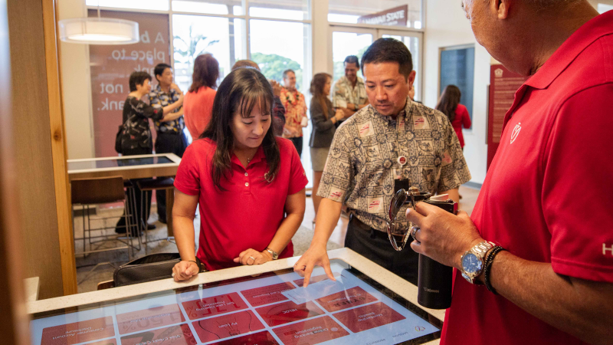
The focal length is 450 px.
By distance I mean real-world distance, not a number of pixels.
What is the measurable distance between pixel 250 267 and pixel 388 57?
980 millimetres

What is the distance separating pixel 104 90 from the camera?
6.18m

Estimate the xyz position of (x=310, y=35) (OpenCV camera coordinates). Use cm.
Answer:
(7, -222, 727)

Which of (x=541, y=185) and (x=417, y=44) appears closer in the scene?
(x=541, y=185)

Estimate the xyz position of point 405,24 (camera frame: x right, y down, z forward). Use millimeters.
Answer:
(1801, -2676, 8141)

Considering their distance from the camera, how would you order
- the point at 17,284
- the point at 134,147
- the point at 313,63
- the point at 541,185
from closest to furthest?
the point at 17,284 < the point at 541,185 < the point at 134,147 < the point at 313,63

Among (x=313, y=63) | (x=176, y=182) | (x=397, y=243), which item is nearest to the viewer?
(x=397, y=243)

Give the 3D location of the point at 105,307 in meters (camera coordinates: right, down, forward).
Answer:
(-0.57, 0.38, 1.26)

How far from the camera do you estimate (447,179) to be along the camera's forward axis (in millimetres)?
1964

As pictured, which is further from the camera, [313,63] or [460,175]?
[313,63]

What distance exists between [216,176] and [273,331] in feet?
2.50

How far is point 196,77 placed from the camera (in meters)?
4.07

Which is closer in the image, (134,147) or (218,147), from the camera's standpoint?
(218,147)

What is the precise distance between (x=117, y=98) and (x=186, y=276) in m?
5.48

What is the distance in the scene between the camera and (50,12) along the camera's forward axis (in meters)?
1.86

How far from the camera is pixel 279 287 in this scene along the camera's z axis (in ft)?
4.54

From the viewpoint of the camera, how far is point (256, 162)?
5.90 feet

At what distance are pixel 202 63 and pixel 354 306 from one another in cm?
328

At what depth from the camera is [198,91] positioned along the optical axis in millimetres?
4082

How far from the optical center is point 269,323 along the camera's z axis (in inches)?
44.9

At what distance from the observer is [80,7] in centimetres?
591

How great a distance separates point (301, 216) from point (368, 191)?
303 mm

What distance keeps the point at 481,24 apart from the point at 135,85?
4.67 m
